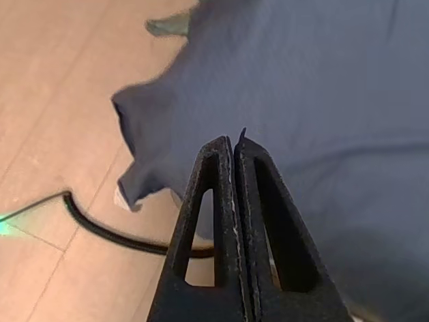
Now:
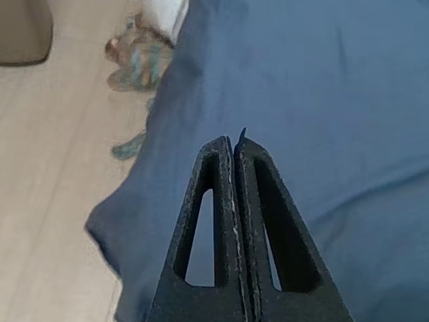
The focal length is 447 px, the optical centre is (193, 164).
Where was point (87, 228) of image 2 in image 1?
[113, 100]
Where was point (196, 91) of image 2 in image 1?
[248, 10]
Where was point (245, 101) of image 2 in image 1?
[290, 35]
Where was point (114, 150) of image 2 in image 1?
[149, 23]
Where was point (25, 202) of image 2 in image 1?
[54, 50]
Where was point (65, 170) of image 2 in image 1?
[98, 29]
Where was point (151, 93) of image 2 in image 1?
out of view
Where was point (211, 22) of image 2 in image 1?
out of view
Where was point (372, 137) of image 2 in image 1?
[388, 102]
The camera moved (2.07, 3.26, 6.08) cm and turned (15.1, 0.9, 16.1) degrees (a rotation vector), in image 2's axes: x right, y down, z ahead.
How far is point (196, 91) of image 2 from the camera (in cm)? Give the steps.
Same point in image 1: (248, 10)
Lens distortion: small
Corrected for the turn = (248, 10) rotated by (-15.1, -0.9, -16.1) degrees = (212, 125)
Disparity in y = 125 - 91 = 34 px
Pixels from centre = 125 - 164 = -39 px
Depth = (focal length · move down - pixels from centre · move ahead) / disparity = (447 · 3.26 - (-39) · 6.08) / 34 = (1457.22 - (-237.12)) / 34 = 1694.34 / 34 = 49.8 cm
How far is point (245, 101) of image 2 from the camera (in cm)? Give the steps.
Same point in image 1: (290, 35)
Lens distortion: small
Corrected for the turn = (290, 35) rotated by (-15.1, -0.9, -16.1) degrees = (257, 135)
Disparity in y = 135 - 101 = 34 px
Pixels from centre = 135 - 164 = -29 px
Depth = (focal length · move down - pixels from centre · move ahead) / disparity = (447 · 3.26 - (-29) · 6.08) / 34 = (1457.22 - (-176.32)) / 34 = 1633.54 / 34 = 48.0 cm
